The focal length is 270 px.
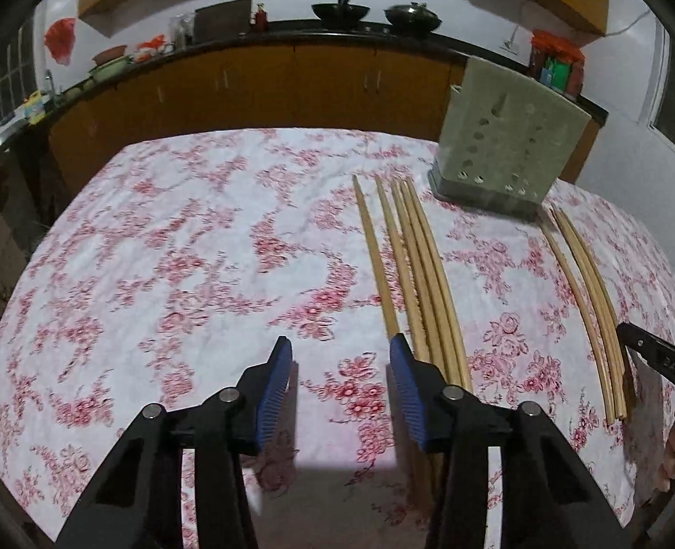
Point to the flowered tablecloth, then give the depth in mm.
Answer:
(188,260), 178 mm

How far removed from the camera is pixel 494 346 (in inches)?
5.90

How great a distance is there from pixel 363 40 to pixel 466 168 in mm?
1188

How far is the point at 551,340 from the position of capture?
152mm

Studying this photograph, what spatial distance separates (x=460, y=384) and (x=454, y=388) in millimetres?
63

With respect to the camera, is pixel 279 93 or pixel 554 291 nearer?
pixel 554 291

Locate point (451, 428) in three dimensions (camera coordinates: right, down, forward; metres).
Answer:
(0.033, 0.044, 0.064)

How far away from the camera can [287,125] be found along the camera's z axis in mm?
1265

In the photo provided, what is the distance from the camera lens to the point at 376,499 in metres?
0.10

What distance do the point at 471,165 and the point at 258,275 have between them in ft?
0.67

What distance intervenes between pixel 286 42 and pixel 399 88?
597mm

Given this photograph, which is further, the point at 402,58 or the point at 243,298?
the point at 402,58

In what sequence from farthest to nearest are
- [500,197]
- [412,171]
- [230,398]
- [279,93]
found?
[279,93], [412,171], [500,197], [230,398]

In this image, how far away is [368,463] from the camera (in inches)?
4.25

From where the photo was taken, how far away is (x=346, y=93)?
112.2 centimetres

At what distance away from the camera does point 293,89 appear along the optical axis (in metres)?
1.10

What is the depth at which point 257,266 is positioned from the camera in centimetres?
17.9

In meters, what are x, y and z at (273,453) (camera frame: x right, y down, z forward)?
(-0.031, 0.087, 0.108)

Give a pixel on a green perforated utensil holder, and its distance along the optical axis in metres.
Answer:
(509, 133), 0.176 metres
